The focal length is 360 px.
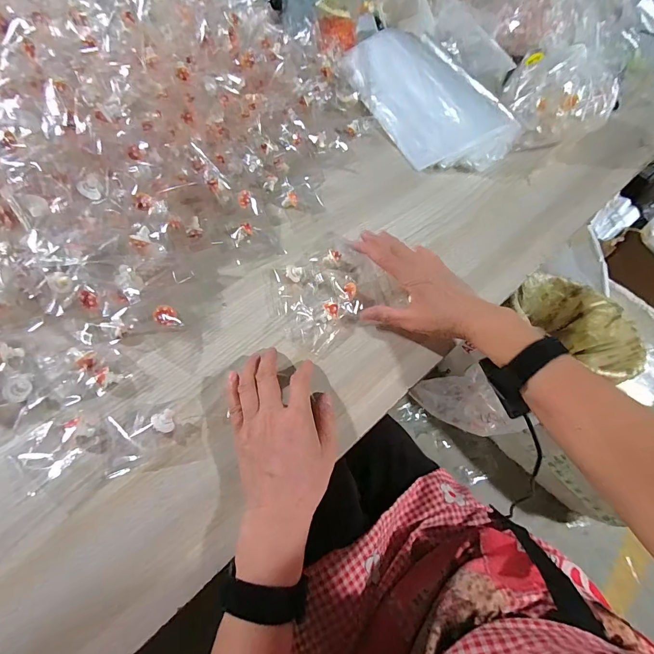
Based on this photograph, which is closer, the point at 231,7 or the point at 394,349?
the point at 394,349

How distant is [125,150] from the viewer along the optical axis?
1.361ft

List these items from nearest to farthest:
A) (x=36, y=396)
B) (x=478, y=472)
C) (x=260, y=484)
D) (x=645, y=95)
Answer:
(x=260, y=484), (x=36, y=396), (x=645, y=95), (x=478, y=472)

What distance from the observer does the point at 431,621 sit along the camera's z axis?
33.6cm

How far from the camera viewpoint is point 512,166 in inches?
23.68

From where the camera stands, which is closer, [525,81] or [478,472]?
[525,81]

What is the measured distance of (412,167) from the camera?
588mm

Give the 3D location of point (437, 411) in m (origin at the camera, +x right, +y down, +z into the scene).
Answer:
(0.220, 0.169, 0.729)

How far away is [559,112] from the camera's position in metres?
0.58

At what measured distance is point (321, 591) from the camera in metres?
0.39

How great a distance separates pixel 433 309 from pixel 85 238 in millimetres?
368

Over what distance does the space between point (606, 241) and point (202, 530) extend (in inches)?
48.01

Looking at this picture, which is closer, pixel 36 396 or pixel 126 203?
pixel 36 396

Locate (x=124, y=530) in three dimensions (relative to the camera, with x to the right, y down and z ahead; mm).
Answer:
(-168, 169, 303)

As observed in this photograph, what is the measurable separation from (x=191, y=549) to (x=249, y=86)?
61.4 centimetres

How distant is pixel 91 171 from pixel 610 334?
69.3 centimetres

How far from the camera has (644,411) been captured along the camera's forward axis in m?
0.28

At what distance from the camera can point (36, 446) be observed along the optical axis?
32.0cm

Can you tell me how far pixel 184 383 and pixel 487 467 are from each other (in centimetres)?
99.3

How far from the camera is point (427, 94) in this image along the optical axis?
23.88 inches

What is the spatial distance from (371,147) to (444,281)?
1.119ft

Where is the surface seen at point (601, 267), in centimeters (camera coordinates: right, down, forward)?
(57.5, -12.6, 76.4)

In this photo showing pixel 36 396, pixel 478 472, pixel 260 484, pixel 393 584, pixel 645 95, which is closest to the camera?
pixel 260 484
